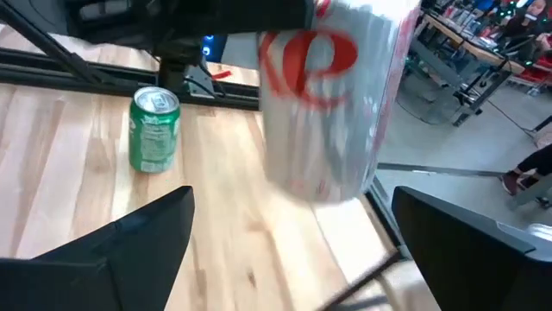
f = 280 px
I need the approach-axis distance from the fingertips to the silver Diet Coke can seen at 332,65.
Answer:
1.0 centimetres
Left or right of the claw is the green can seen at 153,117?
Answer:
left
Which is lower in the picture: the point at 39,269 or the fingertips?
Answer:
the point at 39,269
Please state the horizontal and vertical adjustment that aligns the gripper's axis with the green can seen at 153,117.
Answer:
16.3 centimetres left, 2.7 centimetres down
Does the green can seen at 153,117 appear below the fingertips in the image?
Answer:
no
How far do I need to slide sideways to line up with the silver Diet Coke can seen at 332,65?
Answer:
1.0 centimetres right
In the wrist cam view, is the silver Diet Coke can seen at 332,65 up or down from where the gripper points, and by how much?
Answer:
5.0 centimetres up
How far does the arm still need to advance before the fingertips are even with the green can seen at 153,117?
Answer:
24.8 centimetres
